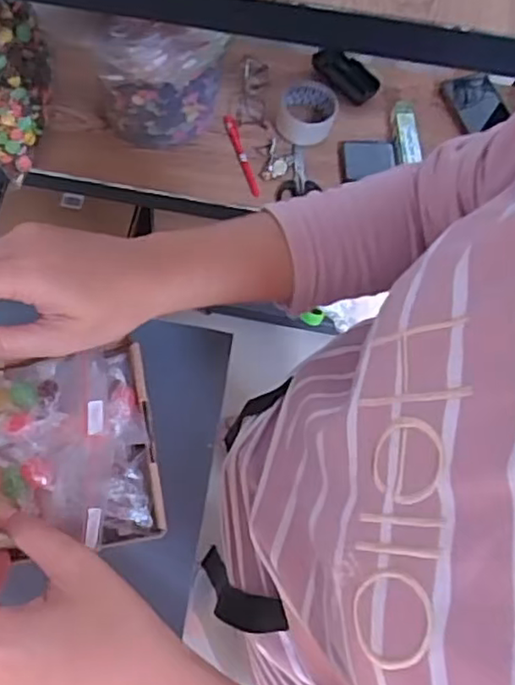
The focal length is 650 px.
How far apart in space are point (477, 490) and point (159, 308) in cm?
17.6

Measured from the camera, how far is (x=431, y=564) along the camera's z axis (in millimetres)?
255

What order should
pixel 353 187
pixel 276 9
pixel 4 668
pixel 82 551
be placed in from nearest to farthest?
pixel 4 668, pixel 82 551, pixel 353 187, pixel 276 9

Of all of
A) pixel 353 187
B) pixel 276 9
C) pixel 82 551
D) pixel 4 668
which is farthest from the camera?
pixel 276 9

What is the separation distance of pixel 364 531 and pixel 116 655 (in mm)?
114

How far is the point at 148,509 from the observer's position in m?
0.354

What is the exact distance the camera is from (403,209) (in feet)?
1.308

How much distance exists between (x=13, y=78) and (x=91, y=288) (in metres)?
0.641

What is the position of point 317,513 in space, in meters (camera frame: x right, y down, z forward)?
(0.024, 0.079, 0.315)

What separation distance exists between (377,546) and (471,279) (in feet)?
0.372

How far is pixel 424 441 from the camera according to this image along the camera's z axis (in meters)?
0.272

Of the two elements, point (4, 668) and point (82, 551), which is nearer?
point (4, 668)

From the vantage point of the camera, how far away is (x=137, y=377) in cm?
36.8

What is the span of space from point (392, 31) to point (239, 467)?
44.9 centimetres

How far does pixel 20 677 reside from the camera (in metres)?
0.250

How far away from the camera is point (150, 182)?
0.957 metres

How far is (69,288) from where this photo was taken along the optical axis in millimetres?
307

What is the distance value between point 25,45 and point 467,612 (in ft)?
2.729

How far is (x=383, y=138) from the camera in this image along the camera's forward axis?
3.434ft

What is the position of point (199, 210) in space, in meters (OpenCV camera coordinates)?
(-0.099, -0.206, 0.987)

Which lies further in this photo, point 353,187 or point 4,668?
point 353,187

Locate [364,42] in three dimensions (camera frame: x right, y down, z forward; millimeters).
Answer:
(98, -297, 647)
